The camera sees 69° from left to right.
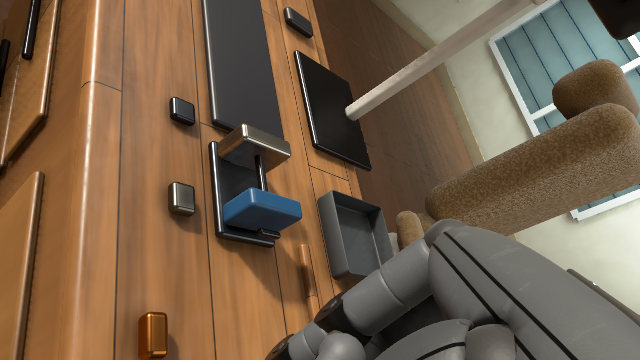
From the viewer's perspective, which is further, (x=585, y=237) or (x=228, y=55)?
(x=585, y=237)

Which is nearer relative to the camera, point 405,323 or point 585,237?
point 405,323

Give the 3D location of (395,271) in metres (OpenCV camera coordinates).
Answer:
(0.020, 0.024, 0.123)

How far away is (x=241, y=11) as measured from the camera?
3.450ft

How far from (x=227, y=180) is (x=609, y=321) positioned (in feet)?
2.384

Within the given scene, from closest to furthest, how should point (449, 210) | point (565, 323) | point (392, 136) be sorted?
point (565, 323), point (449, 210), point (392, 136)

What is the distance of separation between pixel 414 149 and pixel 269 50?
3088mm

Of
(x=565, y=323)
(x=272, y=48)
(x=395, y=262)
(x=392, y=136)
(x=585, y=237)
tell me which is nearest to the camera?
(x=565, y=323)

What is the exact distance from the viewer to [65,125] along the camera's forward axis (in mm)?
758

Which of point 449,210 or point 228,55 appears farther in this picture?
point 449,210

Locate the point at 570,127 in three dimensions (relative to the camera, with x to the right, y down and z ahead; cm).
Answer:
(76.9, -16.1, 141.8)

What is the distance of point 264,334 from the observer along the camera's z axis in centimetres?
70.3

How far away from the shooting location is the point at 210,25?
0.934 meters

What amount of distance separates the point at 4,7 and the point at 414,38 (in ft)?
15.803

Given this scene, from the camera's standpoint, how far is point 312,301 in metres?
0.793

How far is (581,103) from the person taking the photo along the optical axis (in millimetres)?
1510

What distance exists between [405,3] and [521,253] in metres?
5.651

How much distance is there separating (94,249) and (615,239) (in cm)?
462.4

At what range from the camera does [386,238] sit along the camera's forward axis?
1.036 meters

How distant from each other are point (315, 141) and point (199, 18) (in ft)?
1.160

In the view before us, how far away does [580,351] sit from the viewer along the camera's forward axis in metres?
0.064

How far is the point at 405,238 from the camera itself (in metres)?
1.572

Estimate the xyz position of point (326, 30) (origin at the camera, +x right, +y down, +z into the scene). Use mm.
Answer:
(53, -1221, 3774)
